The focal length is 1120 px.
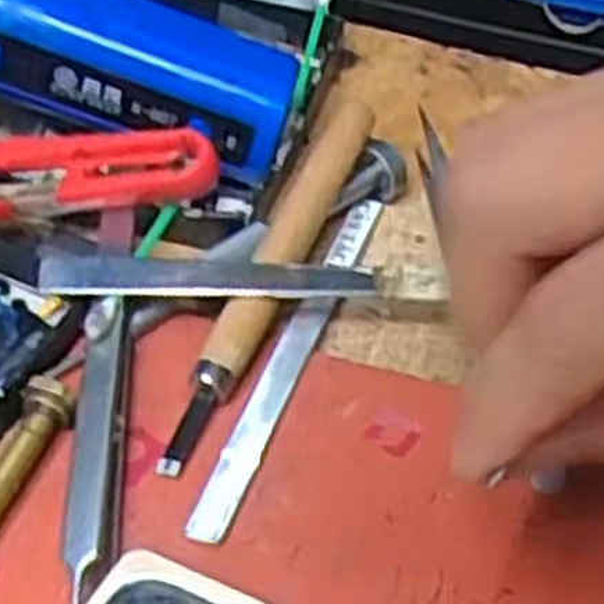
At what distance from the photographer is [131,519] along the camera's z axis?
0.853 feet

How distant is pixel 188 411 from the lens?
27.6cm

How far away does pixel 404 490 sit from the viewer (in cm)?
26.2

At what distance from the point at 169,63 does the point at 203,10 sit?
0.239 feet

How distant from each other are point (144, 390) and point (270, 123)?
0.288 feet

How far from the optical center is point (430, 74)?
384mm

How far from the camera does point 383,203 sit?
337 millimetres

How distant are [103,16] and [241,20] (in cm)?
8.0

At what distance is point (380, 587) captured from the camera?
242 millimetres

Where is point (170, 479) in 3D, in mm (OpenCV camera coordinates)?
(-31, 42, 265)

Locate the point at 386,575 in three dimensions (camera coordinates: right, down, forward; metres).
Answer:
(0.019, 0.061, 0.245)

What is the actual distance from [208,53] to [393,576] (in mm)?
157

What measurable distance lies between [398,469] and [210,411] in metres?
0.049

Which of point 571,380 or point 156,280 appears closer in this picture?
point 571,380

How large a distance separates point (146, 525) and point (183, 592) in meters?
0.027

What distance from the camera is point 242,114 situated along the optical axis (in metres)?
0.321

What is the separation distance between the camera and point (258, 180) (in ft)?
1.091

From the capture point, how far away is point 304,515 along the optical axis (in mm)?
256

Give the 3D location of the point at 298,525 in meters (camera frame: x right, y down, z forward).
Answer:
(-0.001, 0.051, 0.254)
